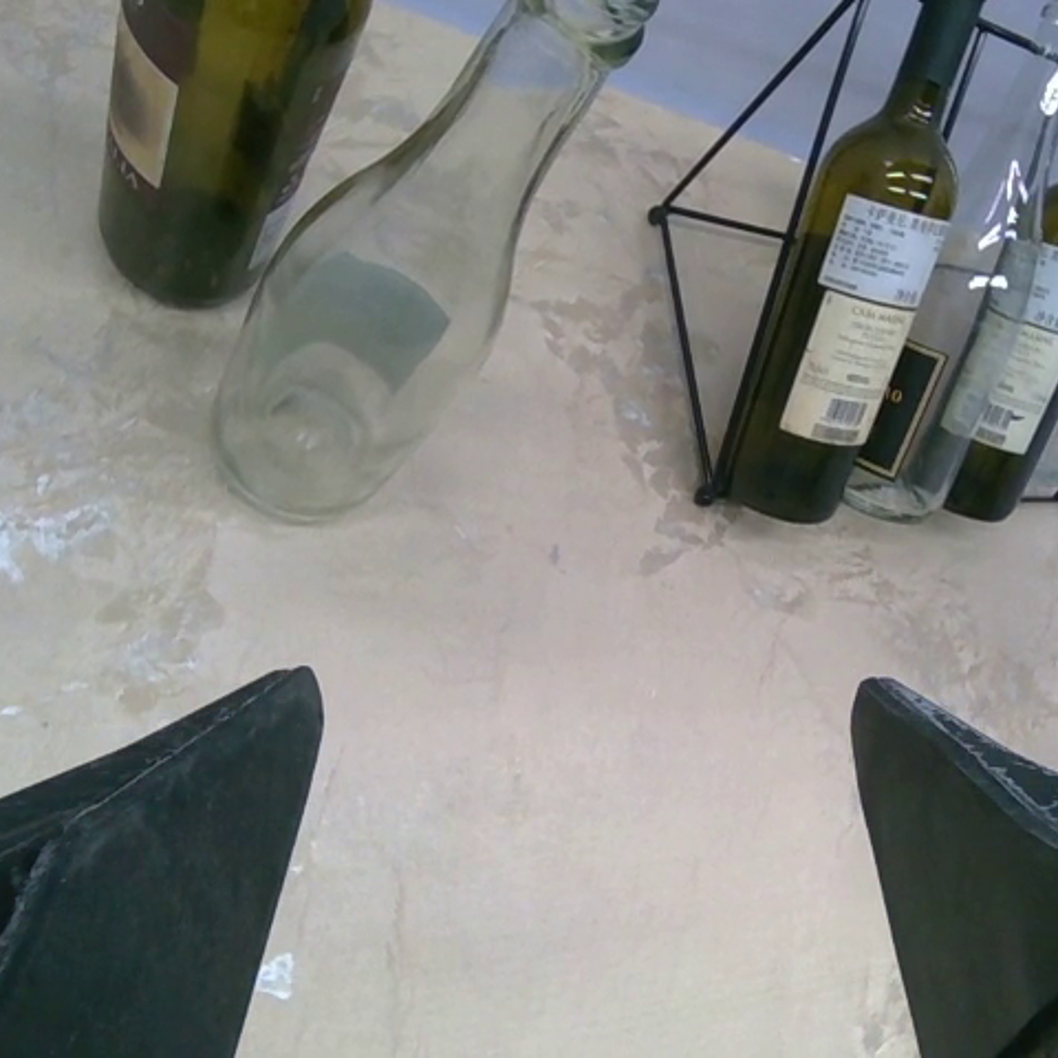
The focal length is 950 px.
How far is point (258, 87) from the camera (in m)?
0.324
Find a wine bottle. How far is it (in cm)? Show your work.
Position in the image: (882, 199)
Edge pixels: (800, 231), (927, 276)
Span in the image = √((927 − 800)² + (276 − 231)²) = 135 px
Physical span ≈ 6.9 cm
Distance from the camera = focal length × physical span / span in the image = 950 × 6.9 / 135 = 48.6 cm
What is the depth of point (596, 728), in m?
0.490
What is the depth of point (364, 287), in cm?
30.7
